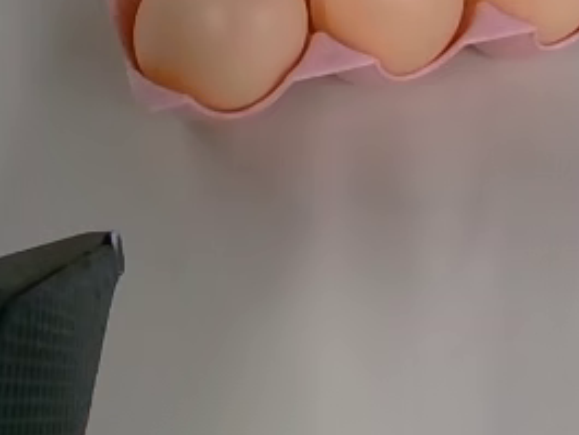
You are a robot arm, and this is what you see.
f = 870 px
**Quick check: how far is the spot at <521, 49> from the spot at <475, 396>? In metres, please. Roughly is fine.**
Around 0.10 metres.

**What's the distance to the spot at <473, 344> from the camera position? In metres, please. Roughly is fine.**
The camera is 0.19 metres from the spot at <473, 344>.

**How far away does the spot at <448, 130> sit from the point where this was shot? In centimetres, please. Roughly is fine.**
It's 23 centimetres away.

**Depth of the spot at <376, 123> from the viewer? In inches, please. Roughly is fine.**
9 inches or so.

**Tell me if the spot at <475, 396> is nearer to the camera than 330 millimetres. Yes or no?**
Yes

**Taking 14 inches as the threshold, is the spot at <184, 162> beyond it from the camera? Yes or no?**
No

